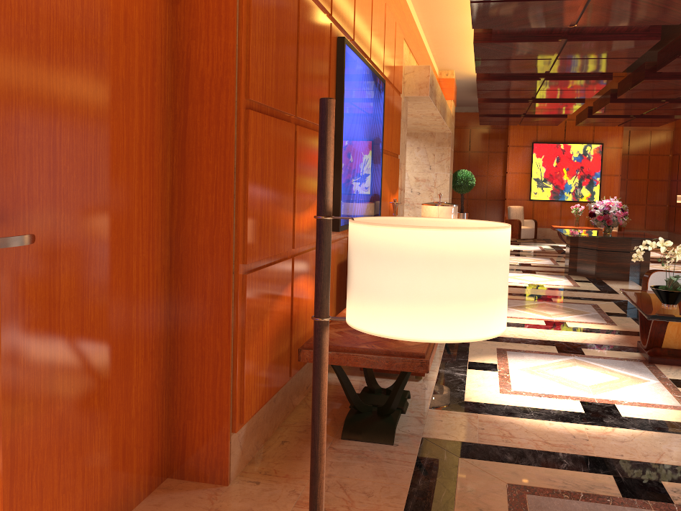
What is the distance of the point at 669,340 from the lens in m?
5.60

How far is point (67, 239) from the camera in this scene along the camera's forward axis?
2.35 metres

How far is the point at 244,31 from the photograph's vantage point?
298 cm

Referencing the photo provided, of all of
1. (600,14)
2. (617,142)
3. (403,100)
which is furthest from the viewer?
(617,142)

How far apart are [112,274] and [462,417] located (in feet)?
8.25

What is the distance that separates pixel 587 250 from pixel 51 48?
1021 centimetres

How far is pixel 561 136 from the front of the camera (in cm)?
1864

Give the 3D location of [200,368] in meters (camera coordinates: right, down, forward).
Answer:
(-0.69, 0.55, 3.15)

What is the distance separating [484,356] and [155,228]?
360cm

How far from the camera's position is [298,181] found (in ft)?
12.8

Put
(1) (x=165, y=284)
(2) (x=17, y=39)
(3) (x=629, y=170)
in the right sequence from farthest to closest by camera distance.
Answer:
1. (3) (x=629, y=170)
2. (1) (x=165, y=284)
3. (2) (x=17, y=39)

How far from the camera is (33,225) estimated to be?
2173mm

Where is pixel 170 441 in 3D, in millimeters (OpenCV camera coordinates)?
(-851, 927, 3233)

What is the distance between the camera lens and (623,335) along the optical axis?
668 centimetres

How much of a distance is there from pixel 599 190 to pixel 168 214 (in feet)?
57.9

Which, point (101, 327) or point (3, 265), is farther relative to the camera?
point (101, 327)

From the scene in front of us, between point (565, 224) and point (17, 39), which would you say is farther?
point (565, 224)

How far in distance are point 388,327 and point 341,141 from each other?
3.80m

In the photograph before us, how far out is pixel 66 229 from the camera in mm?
2345

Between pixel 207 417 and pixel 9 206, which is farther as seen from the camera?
pixel 207 417

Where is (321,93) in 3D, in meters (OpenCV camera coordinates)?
(-0.13, -1.11, 4.33)

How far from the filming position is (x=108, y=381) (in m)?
2.68

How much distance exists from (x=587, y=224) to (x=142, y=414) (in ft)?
58.6
